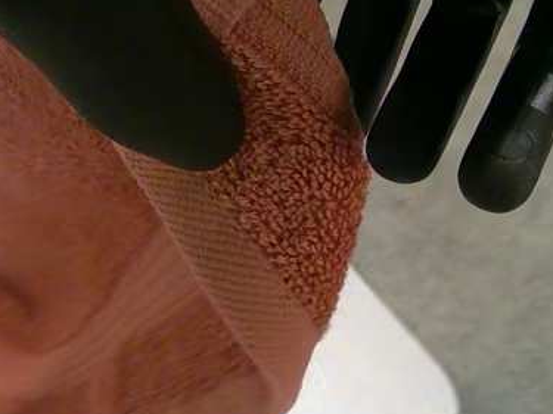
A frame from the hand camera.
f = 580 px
What's the distance from my viewpoint to the spot at <528, 249>? Reply in plain English.
=> Roughly 26.3 inches from the viewpoint.
how much deeper in the frame is the spot at <376, 326> than the spot at <372, 411>
Reply in plain English.
=> Roughly 4.7 inches.
Tell me the distance from the camera to the spot at <372, 239>. Reply in plain English.
=> It's 29.3 inches away.
Let me check the distance from the spot at <376, 326> to the spot at <370, 226>. Reply in plain English.
=> Around 5.0 inches, point to point.
What's the distance between the spot at <372, 351> and the spot at <372, 239>? Reply in plain English.
=> Around 5.9 inches.
Is the spot at <370, 226> in excess of 20 inches from the lens? (yes/no)
=> Yes
Can you tell how far the spot at <443, 183> is from the camera? Reply in plain English.
=> That's 27.1 inches.
